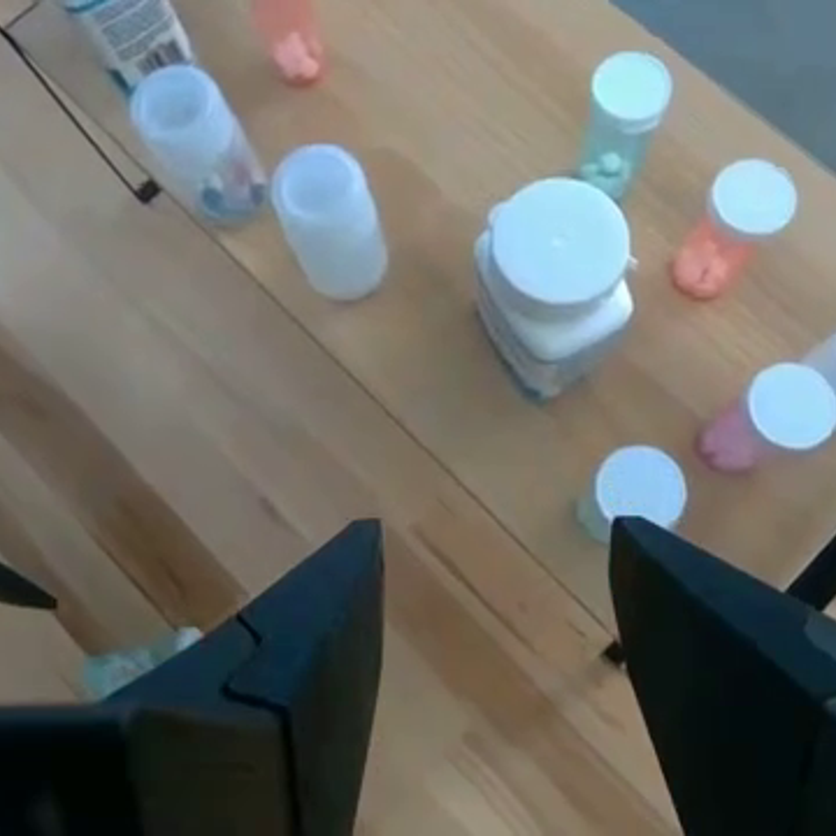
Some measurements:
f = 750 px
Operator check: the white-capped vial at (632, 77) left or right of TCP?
Right.
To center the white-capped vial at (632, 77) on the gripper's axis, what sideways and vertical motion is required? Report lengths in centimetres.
Right 5.3 cm and up 7.5 cm.
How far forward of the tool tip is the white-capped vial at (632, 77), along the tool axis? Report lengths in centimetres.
17.4 cm.
